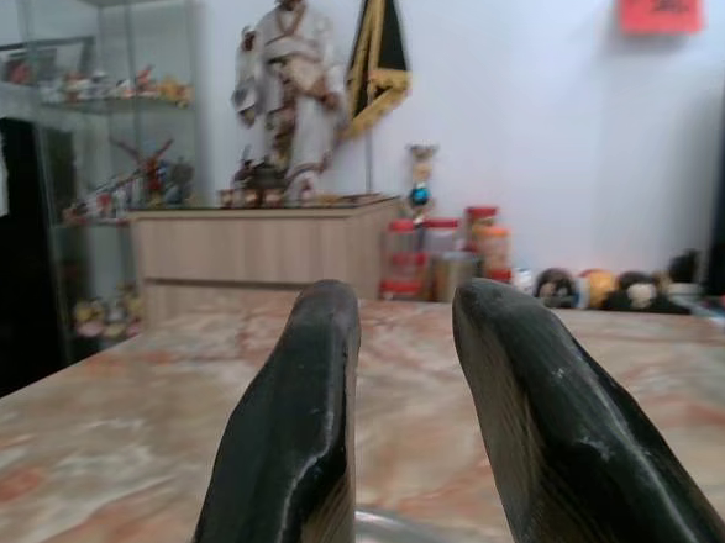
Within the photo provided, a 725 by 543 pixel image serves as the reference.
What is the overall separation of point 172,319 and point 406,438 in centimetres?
55.1

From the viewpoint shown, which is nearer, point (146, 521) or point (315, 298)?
point (315, 298)

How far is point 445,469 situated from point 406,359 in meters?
0.245

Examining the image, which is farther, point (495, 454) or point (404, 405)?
point (404, 405)

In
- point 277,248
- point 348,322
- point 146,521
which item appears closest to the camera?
point 348,322

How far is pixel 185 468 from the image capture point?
0.416m

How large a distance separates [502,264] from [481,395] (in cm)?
137.4

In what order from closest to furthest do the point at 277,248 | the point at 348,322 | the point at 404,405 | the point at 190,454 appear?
the point at 348,322
the point at 190,454
the point at 404,405
the point at 277,248

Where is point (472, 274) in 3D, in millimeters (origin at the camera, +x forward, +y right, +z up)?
(1285, 280, -8)

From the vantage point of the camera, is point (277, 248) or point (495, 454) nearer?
point (495, 454)

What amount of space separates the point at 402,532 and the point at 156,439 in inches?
10.04

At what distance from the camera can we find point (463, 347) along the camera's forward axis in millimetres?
100

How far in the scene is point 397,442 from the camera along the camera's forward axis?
45.3 cm

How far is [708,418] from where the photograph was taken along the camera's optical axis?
19.16 inches

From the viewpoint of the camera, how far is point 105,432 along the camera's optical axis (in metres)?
0.478

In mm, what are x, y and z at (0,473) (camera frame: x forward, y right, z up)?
(414, -302, -169)

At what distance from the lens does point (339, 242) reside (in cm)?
109.3

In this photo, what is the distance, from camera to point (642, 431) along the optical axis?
2.50 inches

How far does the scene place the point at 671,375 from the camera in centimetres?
59.1

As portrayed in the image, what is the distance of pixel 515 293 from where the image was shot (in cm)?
9.0

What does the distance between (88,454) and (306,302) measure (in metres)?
0.448

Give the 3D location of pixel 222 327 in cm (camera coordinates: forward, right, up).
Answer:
(80.9, -22.7, -9.1)

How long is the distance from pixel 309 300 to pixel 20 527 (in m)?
0.389
